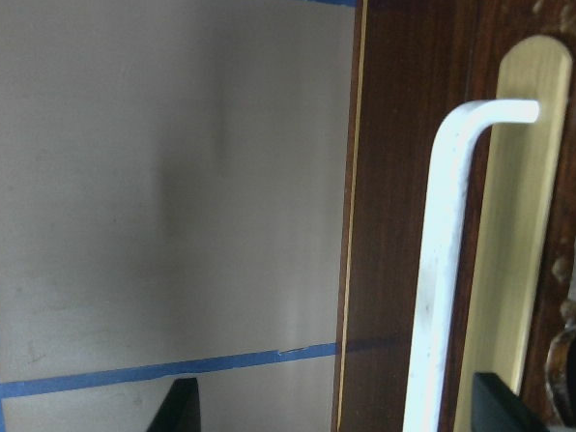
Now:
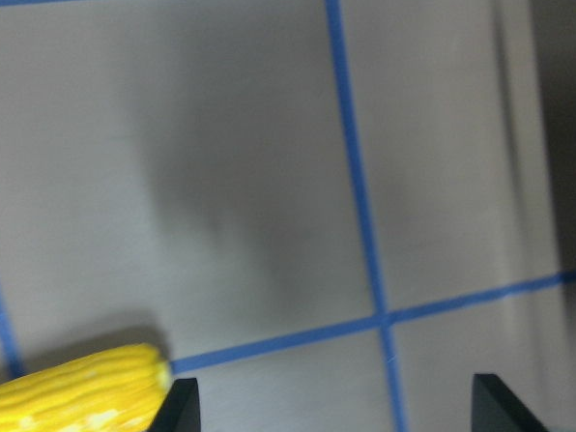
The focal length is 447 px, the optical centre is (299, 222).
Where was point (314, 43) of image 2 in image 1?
out of view
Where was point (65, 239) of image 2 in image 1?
out of view
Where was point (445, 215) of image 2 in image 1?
[91, 280]
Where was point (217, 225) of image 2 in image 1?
out of view
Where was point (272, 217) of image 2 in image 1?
out of view
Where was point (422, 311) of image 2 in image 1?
[52, 387]
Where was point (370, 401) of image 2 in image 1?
out of view
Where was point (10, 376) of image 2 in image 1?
out of view
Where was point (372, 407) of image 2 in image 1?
out of view
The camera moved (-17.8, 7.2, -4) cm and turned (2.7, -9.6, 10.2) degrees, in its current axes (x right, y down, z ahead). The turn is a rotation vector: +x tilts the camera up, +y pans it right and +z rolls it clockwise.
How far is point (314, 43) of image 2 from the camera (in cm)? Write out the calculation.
Same point in image 1: out of view, so can't triangulate
Estimated depth ~ 29.0 cm
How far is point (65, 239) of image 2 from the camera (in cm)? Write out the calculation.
Same point in image 1: out of view, so can't triangulate
Estimated depth ~ 27.8 cm
